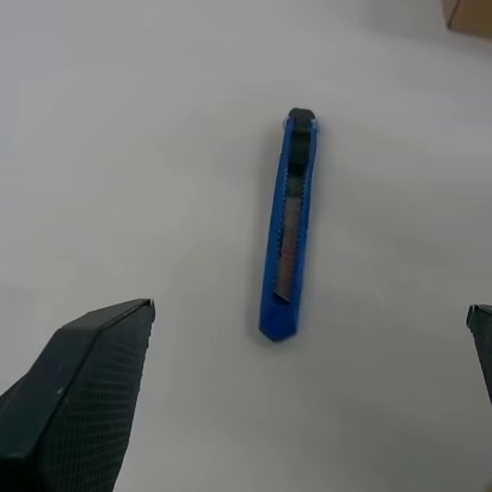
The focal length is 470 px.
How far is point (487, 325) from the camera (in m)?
0.098
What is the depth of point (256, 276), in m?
0.174
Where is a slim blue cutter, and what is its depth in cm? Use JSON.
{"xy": [286, 250], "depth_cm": 17.6}
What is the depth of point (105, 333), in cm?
7.6
